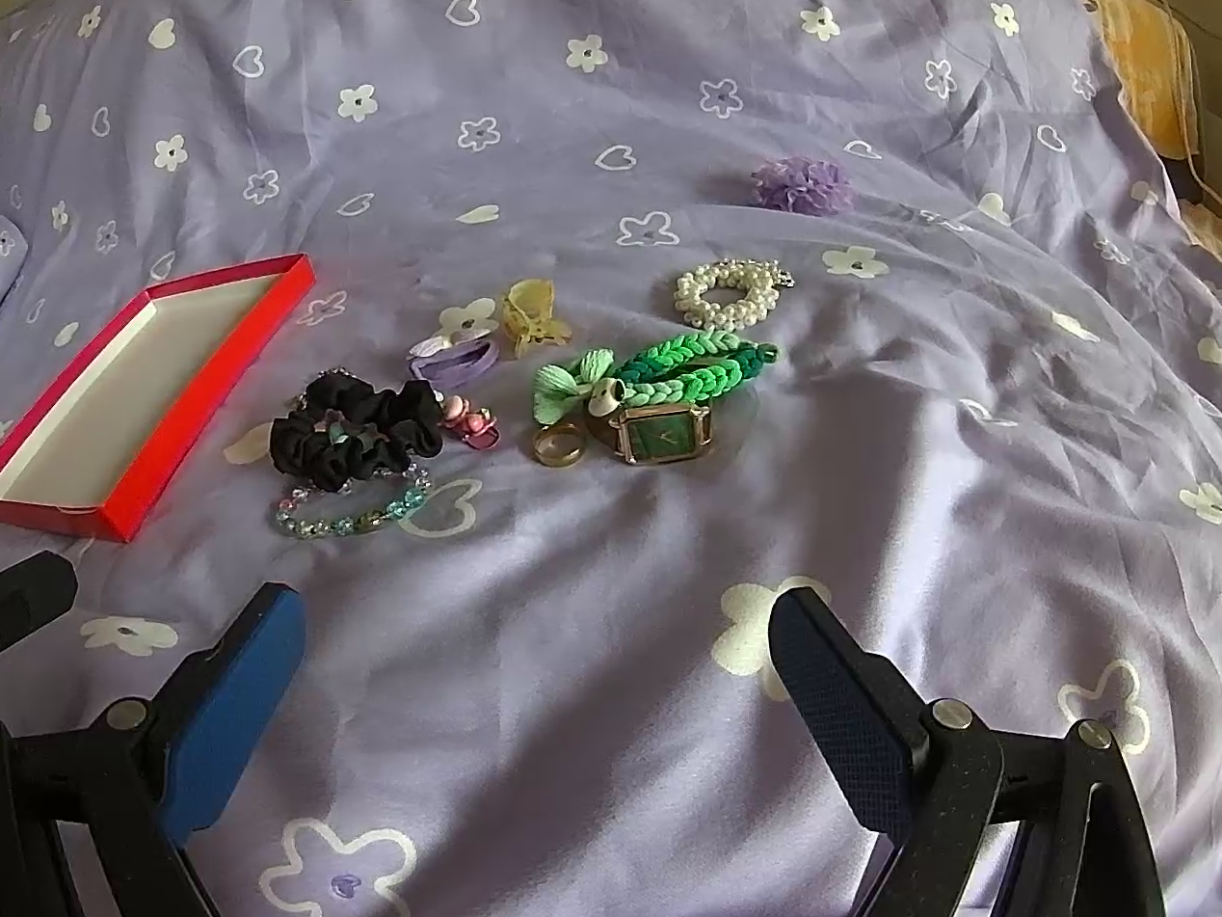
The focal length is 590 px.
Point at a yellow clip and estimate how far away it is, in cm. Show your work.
Location: (533, 326)
Opposite edges: (518, 281), (542, 344)
Size in the image = √((542 - 518)² + (344 - 281)²) = 67 px
True size ≈ 3.5 cm
Depth = focal length × true size / size in the image = 590 × 3.5 / 67 = 30.8 cm
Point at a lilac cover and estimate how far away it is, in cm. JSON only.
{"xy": [953, 485], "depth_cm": 18.1}
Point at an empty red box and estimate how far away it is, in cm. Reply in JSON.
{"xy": [189, 425], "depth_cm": 32.2}
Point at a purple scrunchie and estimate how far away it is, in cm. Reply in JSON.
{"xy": [799, 185], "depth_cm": 37.8}
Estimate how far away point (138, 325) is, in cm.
49.1
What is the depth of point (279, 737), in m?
0.147
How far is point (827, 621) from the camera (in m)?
0.090
